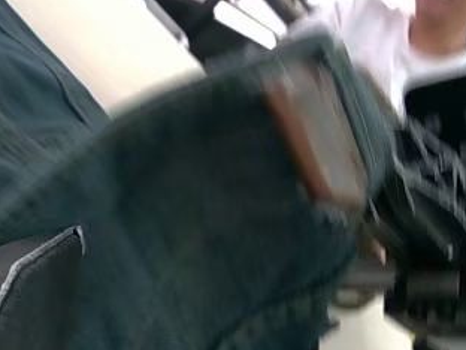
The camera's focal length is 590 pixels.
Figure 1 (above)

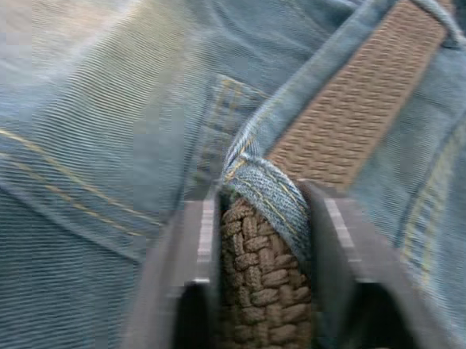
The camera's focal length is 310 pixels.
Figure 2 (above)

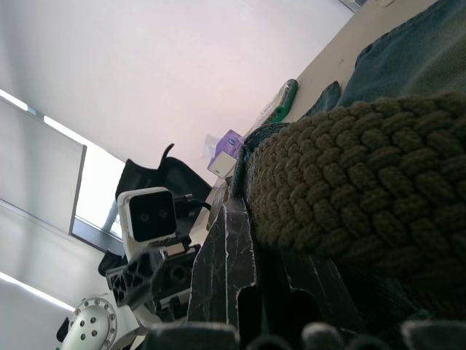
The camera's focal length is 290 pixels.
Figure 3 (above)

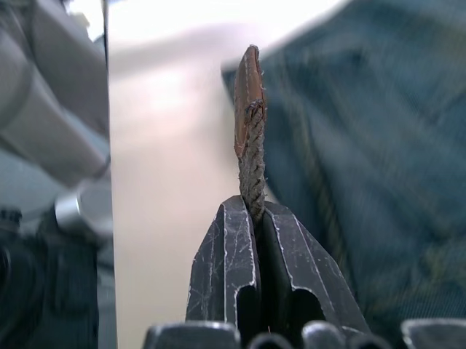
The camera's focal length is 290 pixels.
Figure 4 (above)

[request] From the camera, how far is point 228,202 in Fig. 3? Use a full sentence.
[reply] Point 228,202 in Fig. 3 has a depth from the camera of 8.5 cm.
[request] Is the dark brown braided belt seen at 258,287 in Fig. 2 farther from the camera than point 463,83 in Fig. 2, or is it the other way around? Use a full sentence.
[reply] Between the dark brown braided belt seen at 258,287 in Fig. 2 and point 463,83 in Fig. 2, the one lying at greater depth is point 463,83 in Fig. 2.
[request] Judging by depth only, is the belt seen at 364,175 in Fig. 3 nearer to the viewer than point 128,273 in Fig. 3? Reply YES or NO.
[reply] YES
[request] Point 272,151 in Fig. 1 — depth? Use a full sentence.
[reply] The photo places point 272,151 in Fig. 1 at a depth of 14.7 cm.
